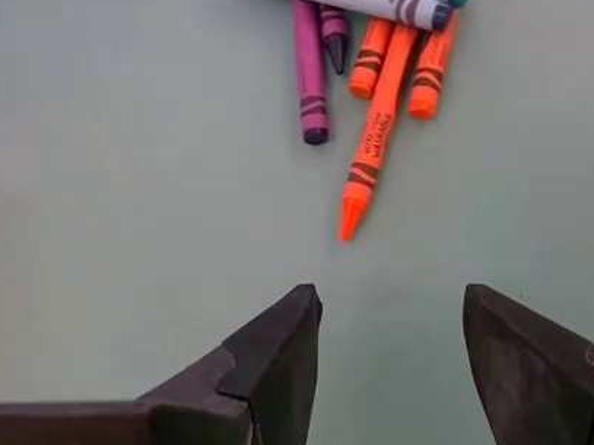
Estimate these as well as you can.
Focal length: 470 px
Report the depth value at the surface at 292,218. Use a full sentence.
The range from the camera to the surface at 292,218 is 15.2 centimetres.

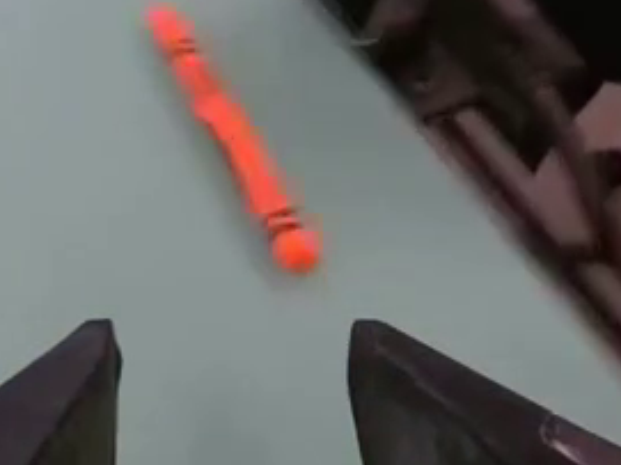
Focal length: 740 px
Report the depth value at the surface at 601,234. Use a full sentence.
The range from the camera to the surface at 601,234 is 19.6 centimetres.

